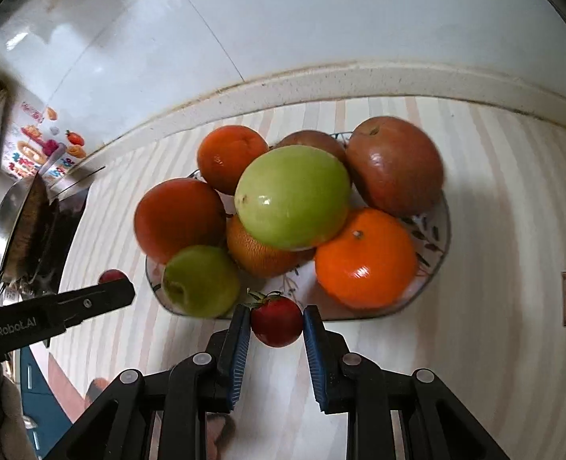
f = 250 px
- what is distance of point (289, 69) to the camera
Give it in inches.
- ~10.1in.
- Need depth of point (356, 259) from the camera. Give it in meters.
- ~0.127m.
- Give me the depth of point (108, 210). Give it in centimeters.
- ~37.2cm.
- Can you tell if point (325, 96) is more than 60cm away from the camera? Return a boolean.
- False
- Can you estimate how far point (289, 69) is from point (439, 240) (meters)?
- ~0.253m.
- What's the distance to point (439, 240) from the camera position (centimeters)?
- ~14.2cm.
